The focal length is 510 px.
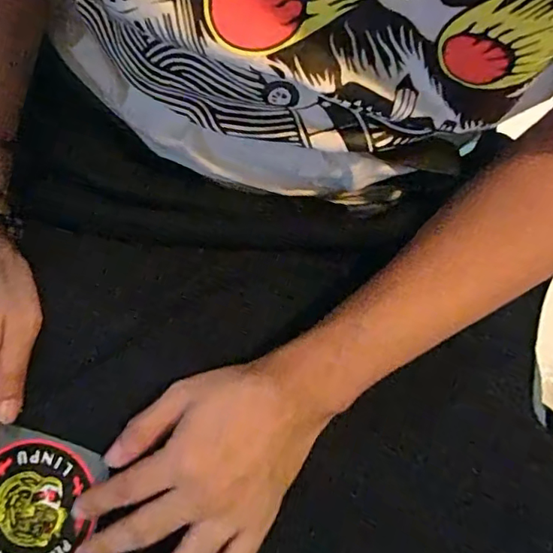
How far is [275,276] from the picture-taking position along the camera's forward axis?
0.389 metres

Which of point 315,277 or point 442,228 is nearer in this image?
point 442,228

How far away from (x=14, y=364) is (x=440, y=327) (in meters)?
0.276

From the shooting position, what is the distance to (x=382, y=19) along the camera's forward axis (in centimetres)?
24.7

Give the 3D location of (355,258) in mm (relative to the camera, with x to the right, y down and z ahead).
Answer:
(56, -15, 392)

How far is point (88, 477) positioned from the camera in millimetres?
338

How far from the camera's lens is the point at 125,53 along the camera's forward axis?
299 millimetres

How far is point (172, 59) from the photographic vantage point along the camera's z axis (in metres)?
0.284

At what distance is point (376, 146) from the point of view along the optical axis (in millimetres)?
303

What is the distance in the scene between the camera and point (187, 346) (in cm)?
36.9

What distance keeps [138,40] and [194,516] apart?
28.8 centimetres

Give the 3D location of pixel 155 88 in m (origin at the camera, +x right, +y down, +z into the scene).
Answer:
(-0.077, -0.121, 0.306)

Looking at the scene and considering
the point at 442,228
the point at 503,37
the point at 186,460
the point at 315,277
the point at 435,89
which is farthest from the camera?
the point at 315,277

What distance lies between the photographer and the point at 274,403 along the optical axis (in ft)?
1.057

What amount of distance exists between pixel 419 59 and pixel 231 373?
0.691 feet

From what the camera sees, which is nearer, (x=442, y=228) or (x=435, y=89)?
(x=435, y=89)

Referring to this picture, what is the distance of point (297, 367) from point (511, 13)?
0.711 ft

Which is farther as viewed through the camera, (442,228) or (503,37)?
(442,228)

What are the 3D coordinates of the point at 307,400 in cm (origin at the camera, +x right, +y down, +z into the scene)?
(1.7, 7.5, 33.0)

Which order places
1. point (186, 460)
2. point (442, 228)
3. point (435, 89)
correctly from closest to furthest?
point (435, 89) < point (186, 460) < point (442, 228)

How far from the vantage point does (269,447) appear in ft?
1.054

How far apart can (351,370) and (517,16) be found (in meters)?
0.210
